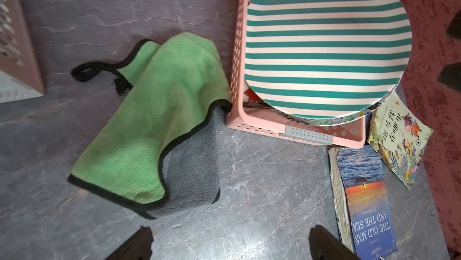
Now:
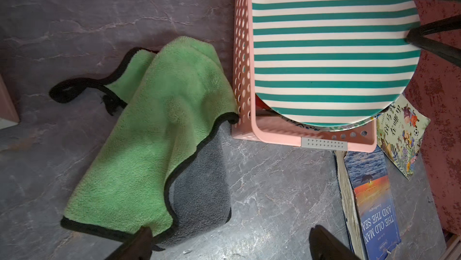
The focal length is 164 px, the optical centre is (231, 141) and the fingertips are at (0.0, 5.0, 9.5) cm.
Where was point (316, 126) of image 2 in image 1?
[305, 118]
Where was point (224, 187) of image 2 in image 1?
[215, 168]
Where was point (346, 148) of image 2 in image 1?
[332, 141]
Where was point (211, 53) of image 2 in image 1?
[211, 49]
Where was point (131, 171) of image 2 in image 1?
[132, 144]
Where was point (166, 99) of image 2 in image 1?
[167, 84]
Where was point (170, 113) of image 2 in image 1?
[170, 97]
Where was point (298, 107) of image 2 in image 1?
[288, 100]
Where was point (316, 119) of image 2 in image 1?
[305, 111]
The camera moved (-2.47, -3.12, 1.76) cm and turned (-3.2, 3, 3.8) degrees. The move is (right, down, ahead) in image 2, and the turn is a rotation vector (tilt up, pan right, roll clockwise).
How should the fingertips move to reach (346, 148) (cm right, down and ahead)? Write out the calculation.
In image 1: (332, 141)
Lens distortion: small
With the camera's turn undone = (332, 141) rotated by (3.2, -3, -3.8) degrees = (320, 126)
Disparity in x = 320 - 346 = -26 px
Pixels from centre = 320 - 231 = 89 px
Depth = (focal length * move right - pixels from centre * move ahead) / disparity = (164 * (-2.47) - 89 * 1.76) / (-26) = (-405.08 - 156.64) / (-26) = -561.72 / (-26) = 21.6 cm
Right of the camera ≈ 15.3 cm
Down from the camera ≈ 0.9 cm
From the fingertips = (right, down, depth) - fingertips = (15.3, 0.9, 21.6) - (0.0, 5.0, 9.5) = (15.3, -4.1, 12.1) cm
Between the fingers? no
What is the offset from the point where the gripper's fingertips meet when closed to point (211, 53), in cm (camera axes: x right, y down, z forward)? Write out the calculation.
In image 1: (211, 49)
Lens distortion: small, but non-square pixels can throw off triangulation
Depth by eye ≈ 22.5 cm
Right of the camera ≈ -2.7 cm
Down from the camera ≈ -11.2 cm
From the fingertips = (right, down, depth) - fingertips = (-2.7, -11.2, 22.5) - (0.0, 5.0, 9.5) = (-2.7, -16.2, 13.0) cm
Between the fingers? no
